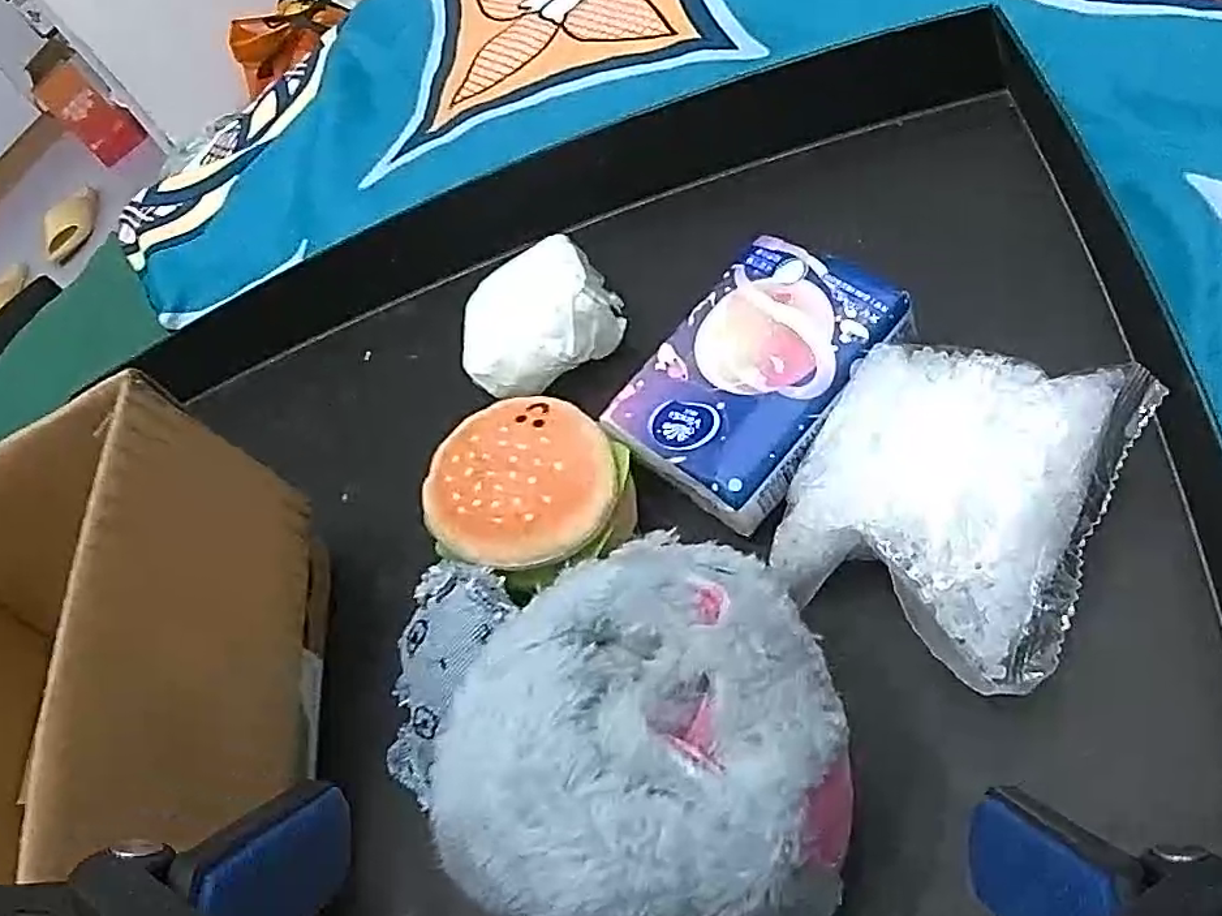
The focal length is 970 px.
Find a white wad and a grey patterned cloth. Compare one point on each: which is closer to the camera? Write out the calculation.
White wad: pixel (539, 317), depth ~ 27.2 cm
Grey patterned cloth: pixel (442, 636), depth ~ 23.8 cm
Compare the depths: 23.8 < 27.2
Closer to the camera: grey patterned cloth
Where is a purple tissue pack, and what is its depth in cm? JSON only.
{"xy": [761, 375], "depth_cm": 23.6}
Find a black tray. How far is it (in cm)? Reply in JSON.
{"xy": [1126, 323], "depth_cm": 22.0}
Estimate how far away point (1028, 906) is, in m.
0.106
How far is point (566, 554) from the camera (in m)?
0.236
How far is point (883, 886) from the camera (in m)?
0.193
